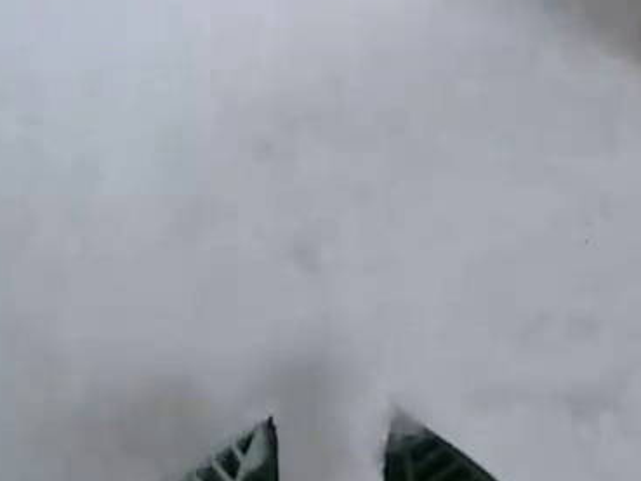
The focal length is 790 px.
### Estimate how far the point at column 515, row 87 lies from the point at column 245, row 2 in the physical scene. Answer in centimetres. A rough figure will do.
6 cm

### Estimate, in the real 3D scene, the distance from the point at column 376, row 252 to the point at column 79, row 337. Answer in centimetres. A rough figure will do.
6 cm

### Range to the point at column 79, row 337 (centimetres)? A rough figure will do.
16 cm

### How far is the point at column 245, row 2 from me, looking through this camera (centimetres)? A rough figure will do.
18 cm

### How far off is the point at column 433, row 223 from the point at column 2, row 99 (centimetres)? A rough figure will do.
10 cm

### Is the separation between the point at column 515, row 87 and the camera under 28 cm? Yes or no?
yes

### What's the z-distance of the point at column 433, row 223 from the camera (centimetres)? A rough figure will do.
16 cm

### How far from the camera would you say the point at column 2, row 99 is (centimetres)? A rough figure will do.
18 cm

